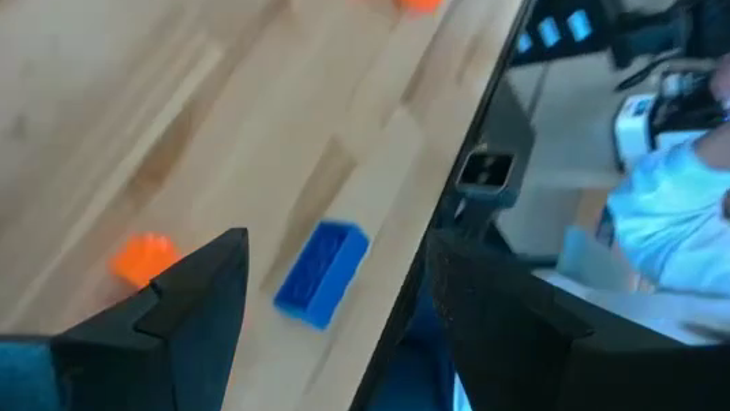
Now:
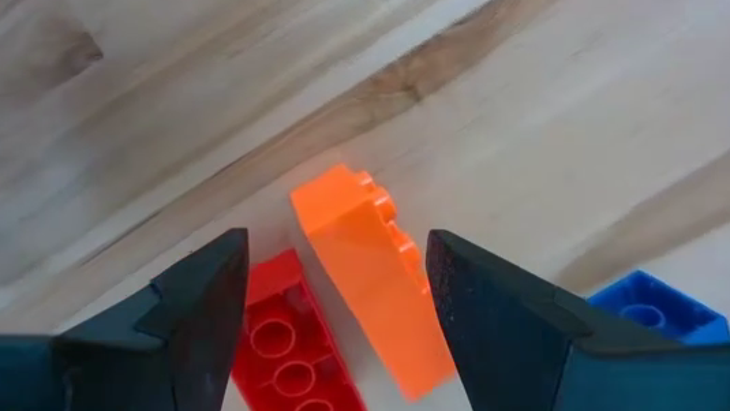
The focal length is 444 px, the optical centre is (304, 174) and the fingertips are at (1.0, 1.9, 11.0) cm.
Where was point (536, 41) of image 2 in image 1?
[211, 128]
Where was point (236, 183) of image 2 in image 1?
[72, 271]
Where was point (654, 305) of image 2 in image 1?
[330, 236]
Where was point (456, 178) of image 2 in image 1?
[201, 214]
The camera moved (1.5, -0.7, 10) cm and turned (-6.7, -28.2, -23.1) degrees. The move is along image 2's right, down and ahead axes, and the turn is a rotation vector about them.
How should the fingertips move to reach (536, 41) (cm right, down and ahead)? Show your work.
Same point in image 1: (211, 128)
Lens distortion: small
With the camera's turn undone = (211, 128) rotated by (6.7, 28.2, 23.1) degrees = (468, 84)
Shift in x = 468 − 536 = -68 px
Pixels from centre = 468 − 304 = 164 px
Depth = (focal length × move right − pixels from centre × move ahead) ÷ shift = (444 × 1.5 − 164 × 10) ÷ (-68) = (666 − 1640) ÷ (-68) = -974 ÷ (-68) = 14.3 cm
Right of the camera = (x − centre x) × depth ÷ focal length = (536 − 304) × 14.3 ÷ 444 = 7.5 cm
Down from the camera = (y − centre y) × depth ÷ focal length = (41 − 174) × 14.3 ÷ 444 = -4.3 cm
Offset = (right, down, depth) − fingertips = (7.5, -4.3, 14.3) − (1.0, 1.9, 11.0) = (6.5, -6.2, 3.3) cm
Is that point where the fingertips would close? no
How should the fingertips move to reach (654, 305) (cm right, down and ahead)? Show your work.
Same point in image 1: (330, 236)
Lens distortion: small
With the camera's turn undone = (330, 236) rotated by (6.7, 28.2, 23.1) degrees = (546, 244)
Shift in x = 546 − 654 = -108 px
Pixels from centre = 546 − 304 = 242 px
Depth = (focal length × move right − pixels from centre × move ahead) ÷ shift = (444 × 1.5 − 242 × 10) ÷ (-108) = (666 − 2420) ÷ (-108) = -1754 ÷ (-108) = 16.2 cm
Right of the camera ≈ 13.0 cm
Down from the camera ≈ 4.8 cm
Offset = (right, down, depth) − fingertips = (13.0, 4.8, 16.2) − (1.0, 1.9, 11.0) = (12.0, 2.9, 5.2) cm
Is that point where the fingertips would close? no
